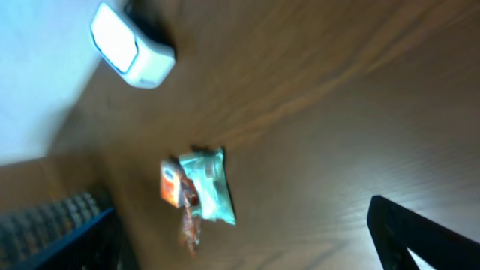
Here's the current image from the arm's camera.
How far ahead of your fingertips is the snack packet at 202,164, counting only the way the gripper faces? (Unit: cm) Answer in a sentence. The remaining forward travel before the fingers are even with the snack packet at 202,164 is 27.1 centimeters.
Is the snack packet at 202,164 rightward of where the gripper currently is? No
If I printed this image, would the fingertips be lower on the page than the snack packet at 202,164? Yes.
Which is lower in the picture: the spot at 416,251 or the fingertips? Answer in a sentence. In the picture, the spot at 416,251 appears lower than the fingertips.
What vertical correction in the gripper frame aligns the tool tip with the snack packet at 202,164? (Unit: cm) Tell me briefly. Go 14.0 centimeters down.
